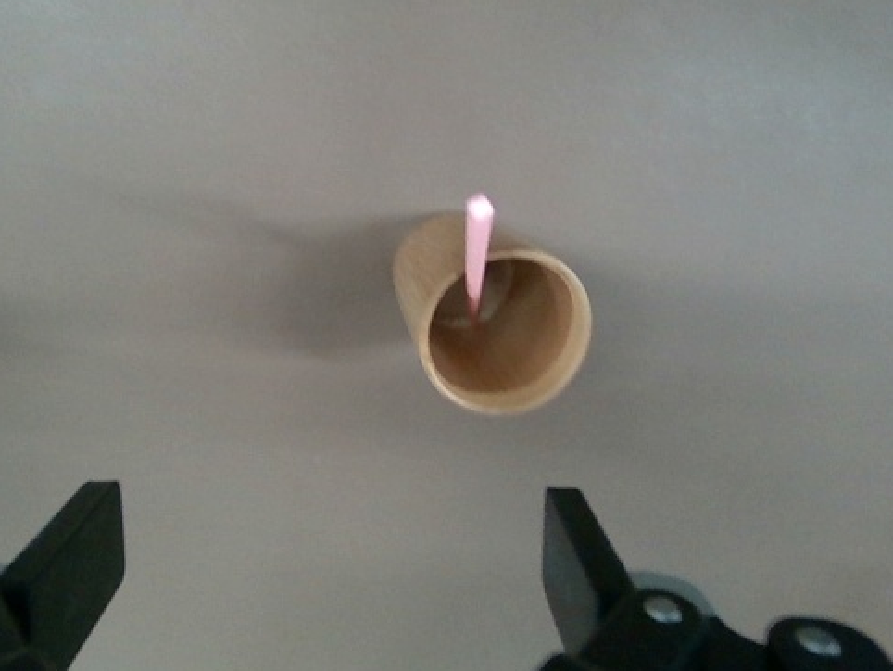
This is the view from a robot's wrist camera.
Question: Tell me the up/down offset of the pale-pink chopstick at pixel (475, 253) relative to the end effector's line of sight in the wrist image. Use cm. Count up as positive.
Answer: 4.0

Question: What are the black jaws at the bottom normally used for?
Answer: Gripping objects

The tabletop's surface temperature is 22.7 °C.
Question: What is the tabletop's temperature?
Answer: 22.7 °C

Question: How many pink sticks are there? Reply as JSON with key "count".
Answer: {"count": 1}

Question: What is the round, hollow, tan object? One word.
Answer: Cup

